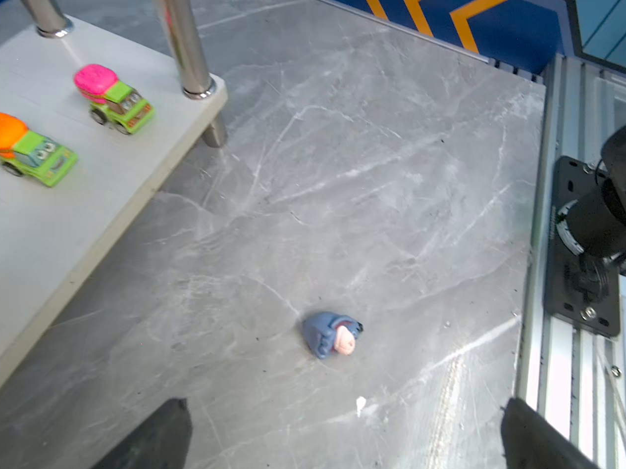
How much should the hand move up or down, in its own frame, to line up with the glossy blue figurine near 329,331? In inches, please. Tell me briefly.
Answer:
It's 3.9 inches down.
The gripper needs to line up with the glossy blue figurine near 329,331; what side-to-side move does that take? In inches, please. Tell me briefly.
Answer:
Estimate: 0.6 inches left.
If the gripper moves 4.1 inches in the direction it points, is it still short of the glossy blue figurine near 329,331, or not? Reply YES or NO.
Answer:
YES
